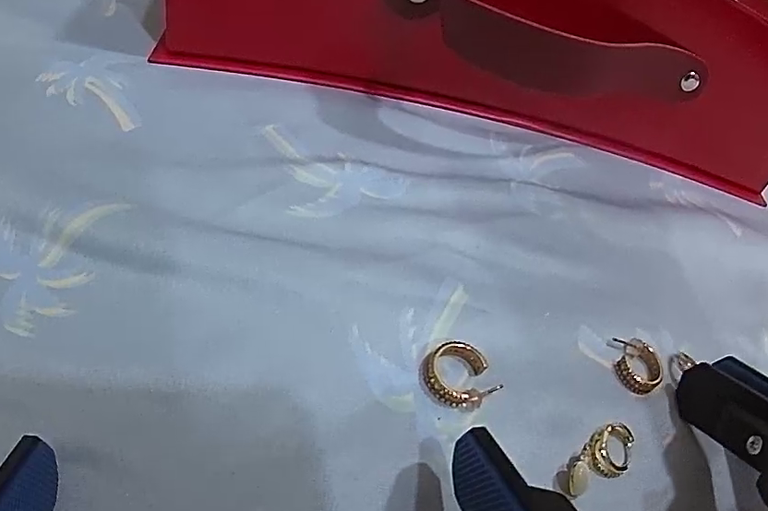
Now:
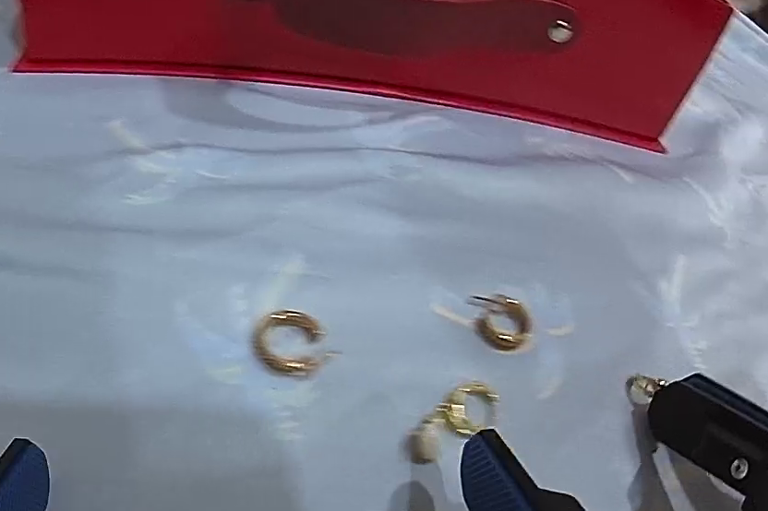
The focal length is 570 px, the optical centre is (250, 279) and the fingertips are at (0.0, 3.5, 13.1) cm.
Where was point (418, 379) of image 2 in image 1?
[568, 417]
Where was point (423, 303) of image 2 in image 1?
[571, 342]
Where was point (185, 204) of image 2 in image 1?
[349, 222]
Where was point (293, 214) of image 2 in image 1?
[451, 242]
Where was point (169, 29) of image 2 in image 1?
[323, 37]
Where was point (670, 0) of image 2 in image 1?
out of view
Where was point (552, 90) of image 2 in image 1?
[674, 137]
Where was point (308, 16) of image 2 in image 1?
[465, 41]
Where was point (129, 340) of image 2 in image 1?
[302, 361]
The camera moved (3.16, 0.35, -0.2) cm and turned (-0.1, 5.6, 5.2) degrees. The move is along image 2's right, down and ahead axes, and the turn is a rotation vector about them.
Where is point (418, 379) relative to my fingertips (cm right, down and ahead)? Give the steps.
Match in image 1: (568, 417)
Lens distortion: too large to triangulate
Estimated depth ≈ 14.4 cm
Right of the camera ≈ 4.4 cm
Down from the camera ≈ 2.6 cm
From the fingertips = (right, down, depth) − fingertips = (4.4, 2.6, 14.4) − (0.0, 3.5, 13.1) = (4.4, -0.9, 1.3) cm
Between the fingers? maybe
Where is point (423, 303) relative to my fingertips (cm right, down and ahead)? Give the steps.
Match in image 1: (571, 342)
Lens distortion: too large to triangulate
Estimated depth ≈ 16.0 cm
Right of the camera = (x − centre x) × depth ÷ focal length = (423 − 250) × 16.0 ÷ 570 = 4.9 cm
Down from the camera = (y − centre y) × depth ÷ focal length = (303 − 279) × 16.0 ÷ 570 = 0.7 cm
From the fingertips = (right, down, depth) − fingertips = (4.9, 0.7, 16.0) − (0.0, 3.5, 13.1) = (4.9, -2.8, 2.9) cm
Between the fingers? no
